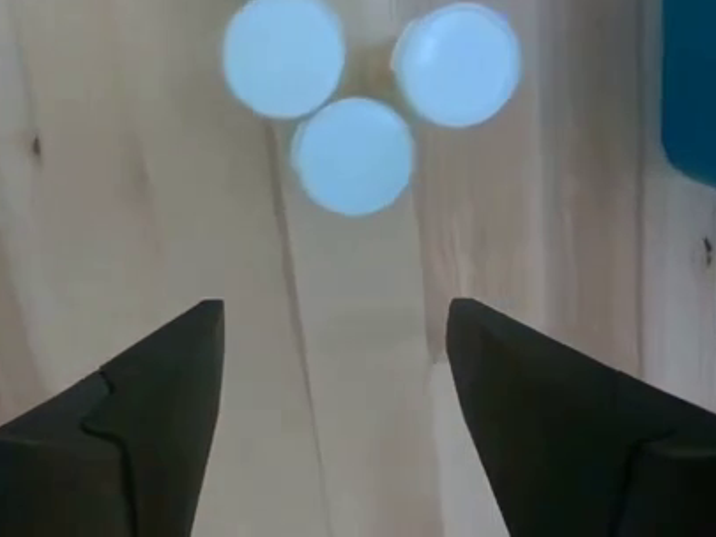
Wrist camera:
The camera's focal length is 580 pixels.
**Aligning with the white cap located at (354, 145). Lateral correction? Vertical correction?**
Right by 5 millimeters; up by 27 millimeters

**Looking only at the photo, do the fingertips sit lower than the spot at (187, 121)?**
Yes

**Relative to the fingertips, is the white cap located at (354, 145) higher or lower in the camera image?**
Higher

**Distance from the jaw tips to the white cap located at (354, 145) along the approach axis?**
Approx. 30 millimeters

